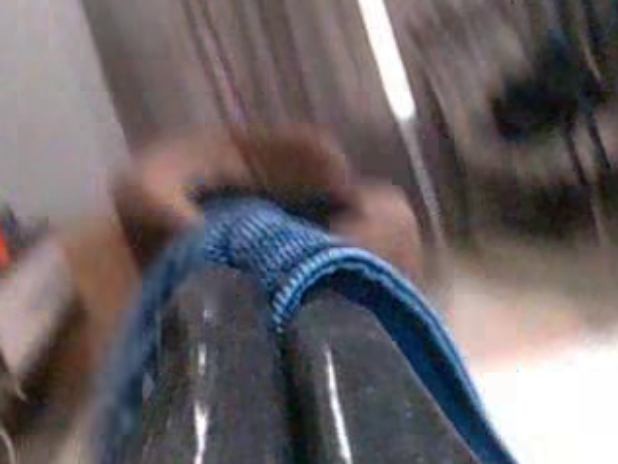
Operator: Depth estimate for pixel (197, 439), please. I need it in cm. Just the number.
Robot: 6.3
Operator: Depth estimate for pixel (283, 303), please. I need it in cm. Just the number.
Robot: 8.9
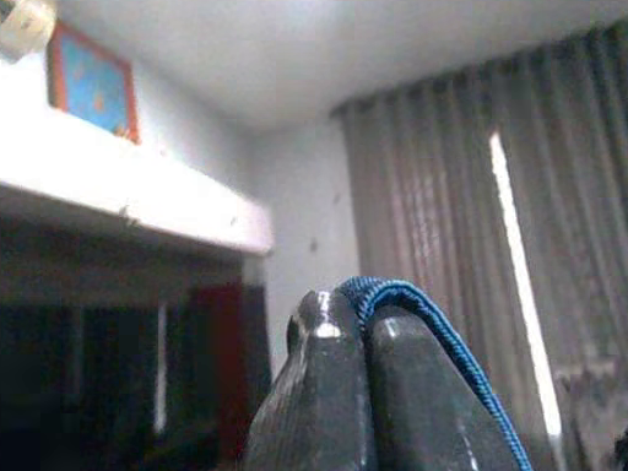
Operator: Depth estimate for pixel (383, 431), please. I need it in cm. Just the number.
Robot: 6.1
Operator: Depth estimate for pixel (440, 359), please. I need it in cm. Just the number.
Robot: 6.9
